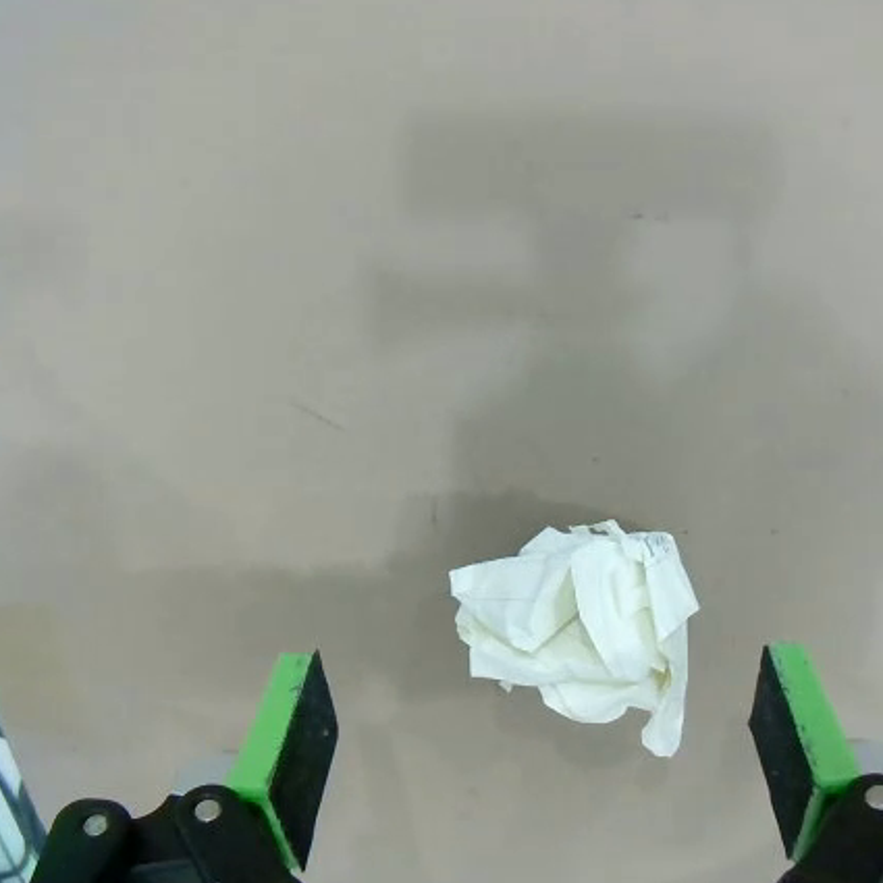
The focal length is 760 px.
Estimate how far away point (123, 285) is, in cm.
15.6
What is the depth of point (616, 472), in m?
0.164
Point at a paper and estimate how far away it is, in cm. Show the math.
Location: (580, 618)
Edge pixels: (458, 616), (685, 644)
Size in the image = √((685 - 458)² + (644 - 616)²) = 229 px
Actual size ≈ 4.7 cm
Depth = focal length × actual size / size in the image = 760 × 4.7 / 229 = 15.6 cm
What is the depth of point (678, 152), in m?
0.149
